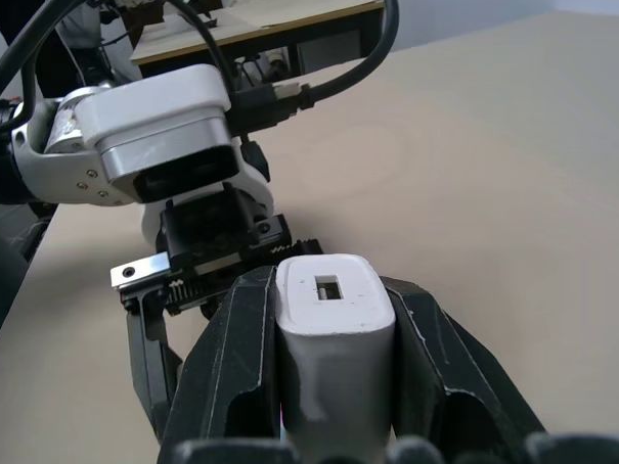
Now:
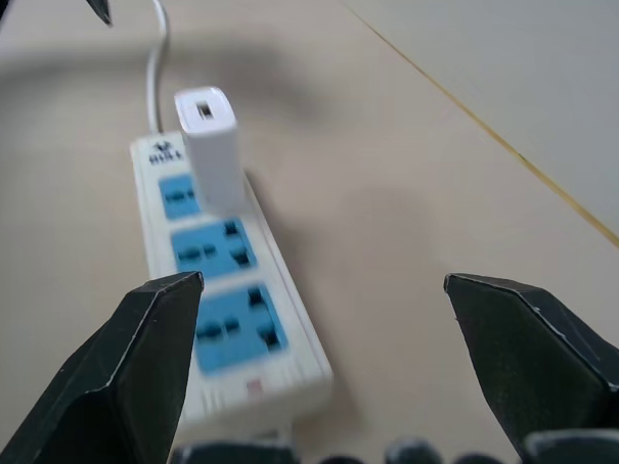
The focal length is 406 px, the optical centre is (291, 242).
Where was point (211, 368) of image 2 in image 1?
out of view
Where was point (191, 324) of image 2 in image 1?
on the gripper
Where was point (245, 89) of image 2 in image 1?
[330, 219]
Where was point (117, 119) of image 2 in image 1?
hidden
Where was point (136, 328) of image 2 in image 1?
on the gripper
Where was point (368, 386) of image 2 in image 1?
out of view
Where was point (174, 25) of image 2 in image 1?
hidden
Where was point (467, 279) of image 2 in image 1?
on the gripper
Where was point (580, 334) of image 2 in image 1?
on the gripper
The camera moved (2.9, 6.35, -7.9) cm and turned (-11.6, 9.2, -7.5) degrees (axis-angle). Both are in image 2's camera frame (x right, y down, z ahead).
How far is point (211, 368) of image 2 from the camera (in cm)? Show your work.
Match in image 1: out of view, so can't triangulate
Estimated depth ≈ 15.7 cm
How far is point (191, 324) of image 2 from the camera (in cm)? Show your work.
Match in image 1: it moves with the camera, so can't triangulate
Estimated depth ≈ 9.4 cm
